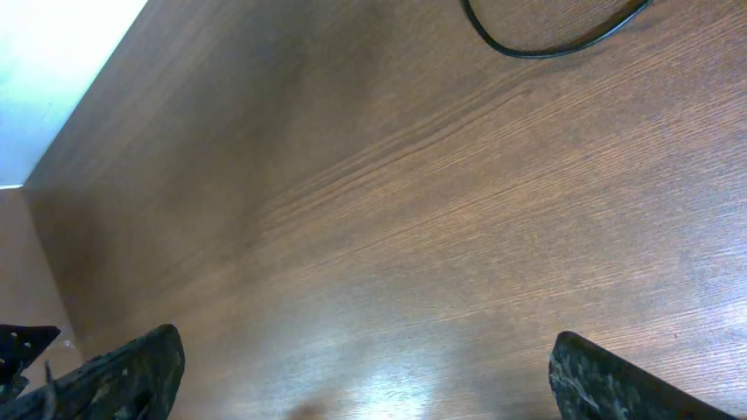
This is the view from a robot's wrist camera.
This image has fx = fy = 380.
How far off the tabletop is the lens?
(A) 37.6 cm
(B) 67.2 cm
A
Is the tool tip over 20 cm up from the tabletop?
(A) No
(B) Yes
B
